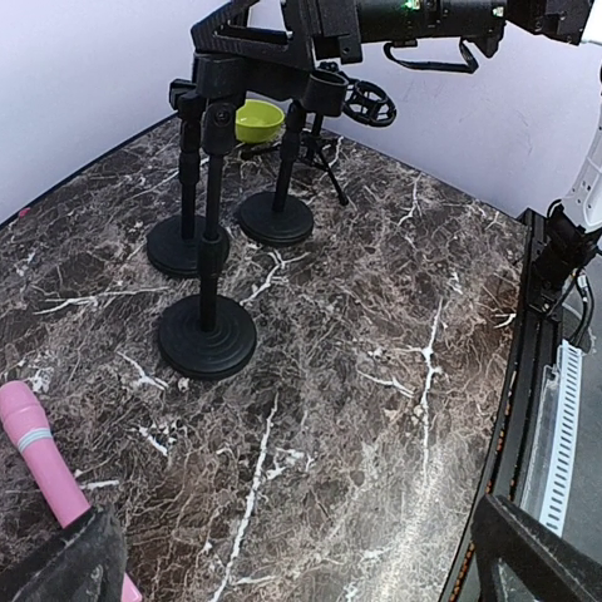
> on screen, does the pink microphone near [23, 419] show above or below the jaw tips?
above
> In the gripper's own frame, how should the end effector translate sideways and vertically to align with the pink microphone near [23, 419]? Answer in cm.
left: 24.7 and down: 14.4
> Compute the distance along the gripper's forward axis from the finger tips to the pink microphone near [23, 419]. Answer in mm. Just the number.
195
